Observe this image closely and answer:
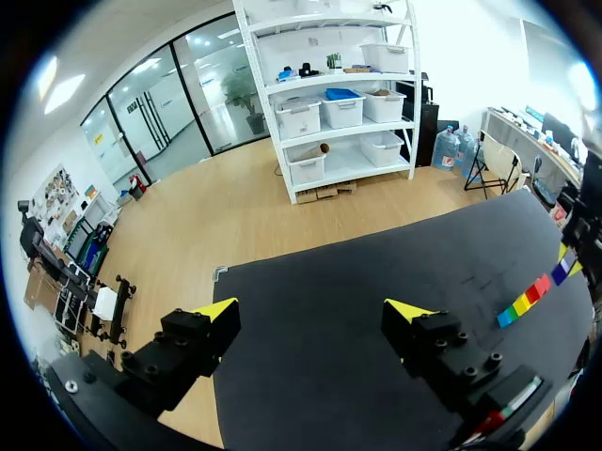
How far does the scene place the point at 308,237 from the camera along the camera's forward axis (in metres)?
1.407

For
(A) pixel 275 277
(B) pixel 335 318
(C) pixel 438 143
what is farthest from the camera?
(C) pixel 438 143

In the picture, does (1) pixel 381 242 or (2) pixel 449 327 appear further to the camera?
(1) pixel 381 242

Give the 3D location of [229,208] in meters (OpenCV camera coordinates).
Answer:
(-0.766, -0.205, 1.764)

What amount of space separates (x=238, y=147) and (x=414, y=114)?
2.456 m

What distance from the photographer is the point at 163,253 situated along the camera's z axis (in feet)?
4.893

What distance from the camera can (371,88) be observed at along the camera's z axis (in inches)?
53.91

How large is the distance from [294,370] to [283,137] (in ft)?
4.455

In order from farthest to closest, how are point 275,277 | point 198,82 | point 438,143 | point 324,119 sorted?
point 198,82
point 438,143
point 324,119
point 275,277

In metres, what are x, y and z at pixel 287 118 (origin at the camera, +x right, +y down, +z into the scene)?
(-0.145, -0.721, 1.137)

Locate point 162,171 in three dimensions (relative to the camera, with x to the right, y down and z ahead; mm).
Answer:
(-2561, -1012, 2627)

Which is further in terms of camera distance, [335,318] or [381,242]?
[381,242]

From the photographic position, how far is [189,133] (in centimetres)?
235.8

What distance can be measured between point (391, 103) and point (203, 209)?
76.82 inches

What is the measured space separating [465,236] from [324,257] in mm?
355

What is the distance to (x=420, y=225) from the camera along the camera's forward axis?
16.74 inches

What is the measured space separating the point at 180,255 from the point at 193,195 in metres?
0.884

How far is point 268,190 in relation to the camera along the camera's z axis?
1845 millimetres

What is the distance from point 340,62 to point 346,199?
3.563 ft

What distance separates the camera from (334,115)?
1.173m

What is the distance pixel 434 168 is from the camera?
1699 mm

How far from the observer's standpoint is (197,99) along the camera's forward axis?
198.5 cm

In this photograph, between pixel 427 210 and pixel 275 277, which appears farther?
pixel 427 210
